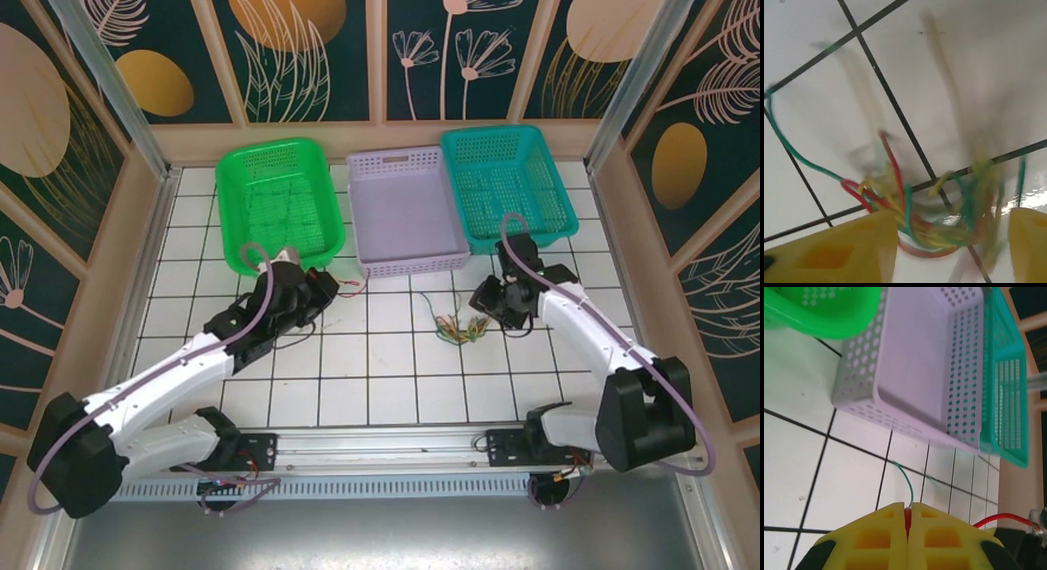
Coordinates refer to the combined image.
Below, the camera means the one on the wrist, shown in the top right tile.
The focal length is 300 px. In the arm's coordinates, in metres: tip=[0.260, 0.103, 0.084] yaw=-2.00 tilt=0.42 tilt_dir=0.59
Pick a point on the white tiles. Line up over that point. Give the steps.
White tiles: at (969, 20)
Spot straight below the gripper: (1001, 144)
Offset right in the image ≈ -0.017 m
Offset up in the image ≈ 0.065 m
Image right, in the arm's axes = (cos(yaw), sin(yaw)) = (cos(-2.00), sin(-2.00)) = (-0.416, -0.909)
Image up, in the arm's axes = (-sin(yaw), cos(yaw)) = (0.909, -0.416)
Move = offset right × image right + offset up × image up = -0.017 × (-0.416, -0.909) + 0.065 × (0.909, -0.416) = (0.066, -0.012) m
Goal = tip + move = (0.260, 0.103) + (0.066, -0.012) = (0.326, 0.091) m
Length of the move = √(0.066² + (-0.012)²) = 0.067 m
Lined up before the move (within 0.02 m)? 0.067 ≥ 0.02, so no
